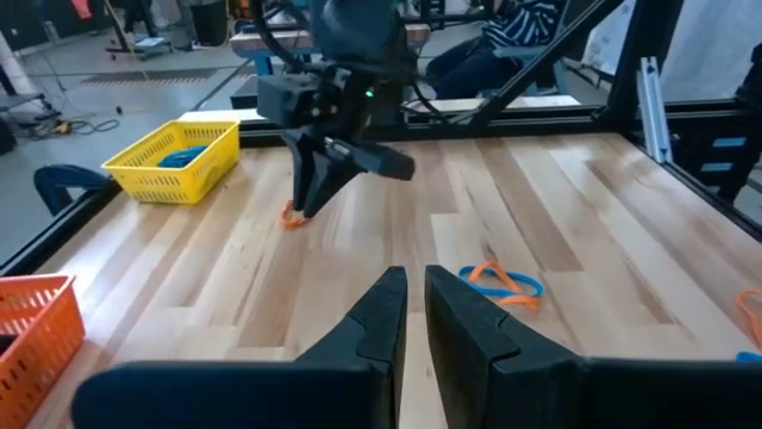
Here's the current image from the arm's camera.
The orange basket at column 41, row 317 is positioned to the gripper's left.
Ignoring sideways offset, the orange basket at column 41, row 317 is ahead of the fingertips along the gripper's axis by 0.13 m.
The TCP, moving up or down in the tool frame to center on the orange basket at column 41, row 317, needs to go 0.10 m down.
